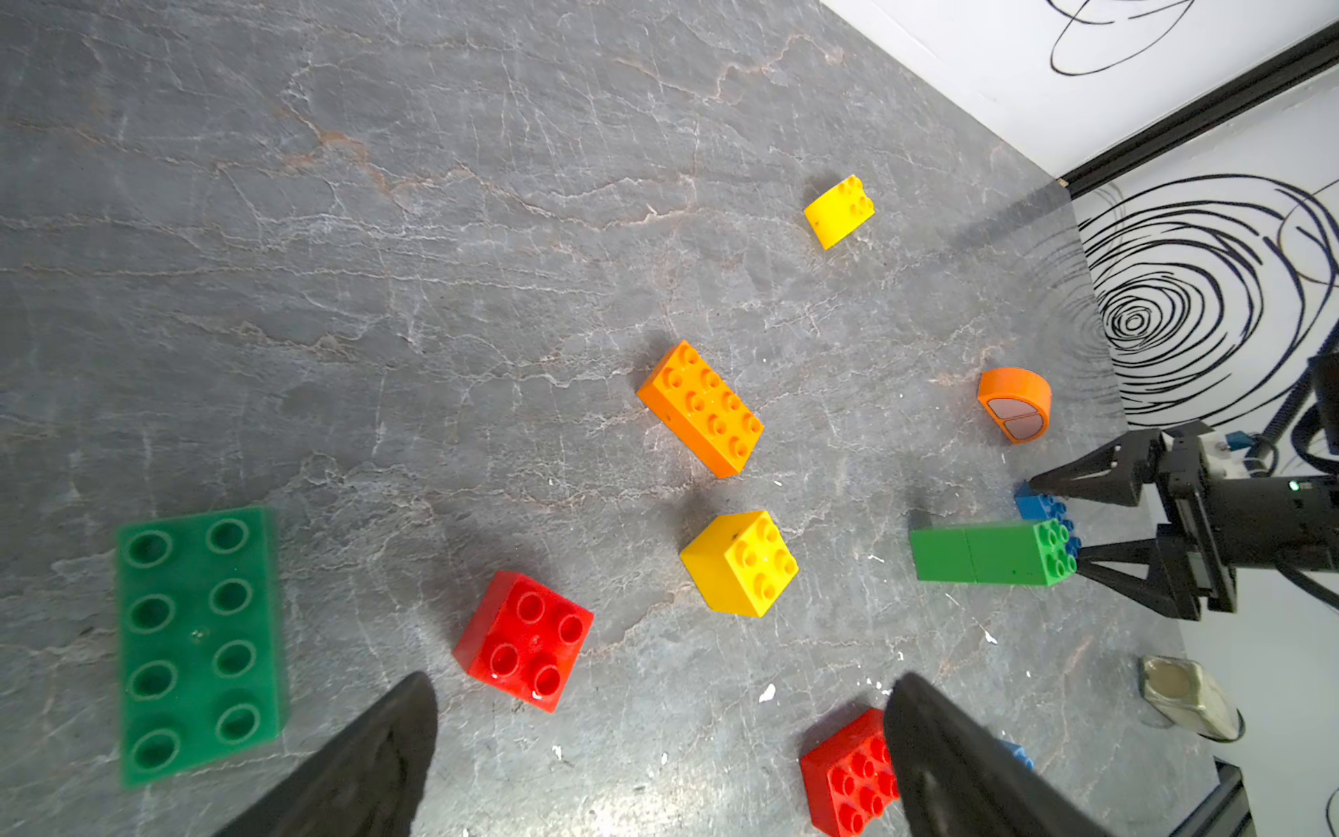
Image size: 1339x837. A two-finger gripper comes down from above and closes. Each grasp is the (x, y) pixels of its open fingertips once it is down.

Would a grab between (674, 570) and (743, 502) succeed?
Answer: Yes

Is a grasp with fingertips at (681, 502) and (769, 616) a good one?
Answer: Yes

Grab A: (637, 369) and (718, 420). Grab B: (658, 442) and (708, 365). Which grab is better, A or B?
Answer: B

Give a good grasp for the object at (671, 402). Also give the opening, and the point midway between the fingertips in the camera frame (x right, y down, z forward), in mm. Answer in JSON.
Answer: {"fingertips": [[640, 450], [723, 362]], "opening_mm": 74, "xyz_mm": [11, -10, 246]}

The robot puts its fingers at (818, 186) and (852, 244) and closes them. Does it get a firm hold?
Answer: Yes

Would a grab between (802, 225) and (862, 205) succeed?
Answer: Yes

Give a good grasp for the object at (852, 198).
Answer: [[816, 183], [853, 248]]

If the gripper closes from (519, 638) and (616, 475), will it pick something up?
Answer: No

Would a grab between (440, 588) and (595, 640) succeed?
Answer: Yes

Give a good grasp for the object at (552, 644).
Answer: [[429, 613], [590, 650]]

